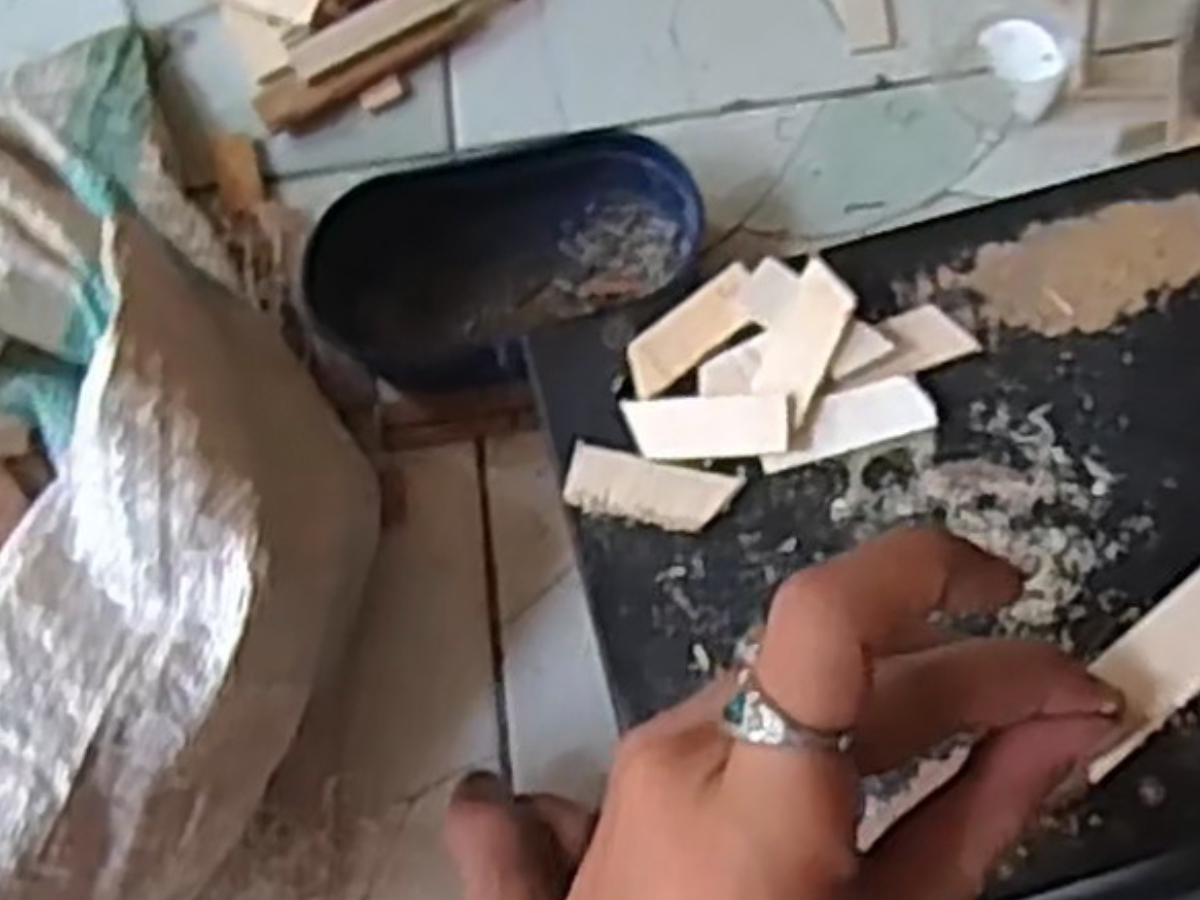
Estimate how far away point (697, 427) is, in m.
0.45
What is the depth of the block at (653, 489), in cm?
45.3
